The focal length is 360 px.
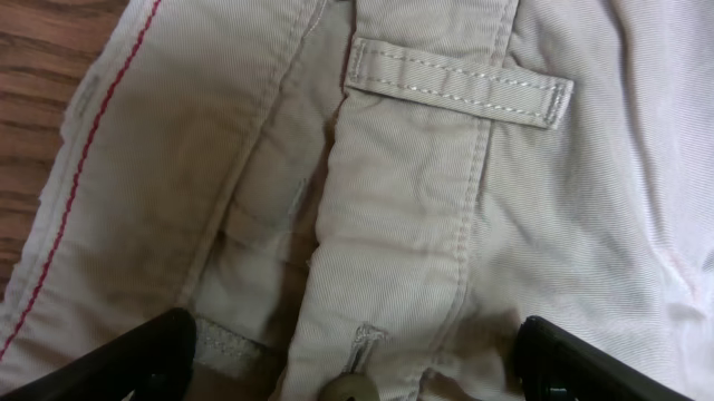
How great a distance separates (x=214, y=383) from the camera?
3.83 inches

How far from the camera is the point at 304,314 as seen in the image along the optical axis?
3.53 inches

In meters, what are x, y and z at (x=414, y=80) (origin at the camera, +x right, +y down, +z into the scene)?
(0.015, -0.032, 0.096)

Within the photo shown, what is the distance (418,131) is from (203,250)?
2.56 inches

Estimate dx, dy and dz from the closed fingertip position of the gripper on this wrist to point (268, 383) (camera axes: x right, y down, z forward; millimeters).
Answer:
(-24, 16, 3)

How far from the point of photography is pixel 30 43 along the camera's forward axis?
0.084m

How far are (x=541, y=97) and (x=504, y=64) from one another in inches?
0.54

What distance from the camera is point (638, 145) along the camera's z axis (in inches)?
3.98

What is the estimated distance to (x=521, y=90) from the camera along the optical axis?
98mm

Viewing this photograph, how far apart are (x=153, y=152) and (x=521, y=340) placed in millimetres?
106

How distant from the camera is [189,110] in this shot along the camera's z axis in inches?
3.62

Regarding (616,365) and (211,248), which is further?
(211,248)

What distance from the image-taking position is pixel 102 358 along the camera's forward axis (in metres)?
0.065

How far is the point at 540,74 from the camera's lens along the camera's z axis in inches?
3.90

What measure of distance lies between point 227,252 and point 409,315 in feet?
0.167

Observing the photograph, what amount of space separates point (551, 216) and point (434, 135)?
40 millimetres

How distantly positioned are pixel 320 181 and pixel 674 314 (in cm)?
10.8

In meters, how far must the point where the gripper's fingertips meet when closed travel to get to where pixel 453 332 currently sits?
0.027

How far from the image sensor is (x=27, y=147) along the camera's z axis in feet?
0.285

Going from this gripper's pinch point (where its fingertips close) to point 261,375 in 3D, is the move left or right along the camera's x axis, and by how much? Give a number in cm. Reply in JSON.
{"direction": "left", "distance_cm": 2.5}

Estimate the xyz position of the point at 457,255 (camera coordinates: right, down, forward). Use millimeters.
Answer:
(27, 14, 97)

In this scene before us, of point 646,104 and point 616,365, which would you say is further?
point 646,104

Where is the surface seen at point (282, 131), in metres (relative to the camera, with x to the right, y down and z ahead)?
(-0.020, -0.018, 0.096)

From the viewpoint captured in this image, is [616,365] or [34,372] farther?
[34,372]
